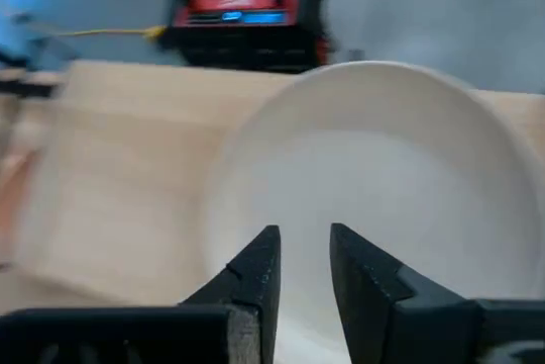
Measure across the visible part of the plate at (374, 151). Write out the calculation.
Real size ~ 22.6 cm
Opposite edges: (206, 257), (531, 151)
Apparent size = sqrt((531 - 206)**2 + (257 - 151)**2) = 342 px
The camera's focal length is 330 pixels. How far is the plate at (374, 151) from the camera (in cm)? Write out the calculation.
Depth = focal length * real size / apparent size = 330 * 22.6 / 342 = 21.8 cm
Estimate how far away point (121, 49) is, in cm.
159.1
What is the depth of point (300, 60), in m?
1.102
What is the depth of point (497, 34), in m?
1.193
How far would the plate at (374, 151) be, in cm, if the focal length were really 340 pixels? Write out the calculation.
Depth = focal length * real size / apparent size = 340 * 22.6 / 342 = 22.5 cm
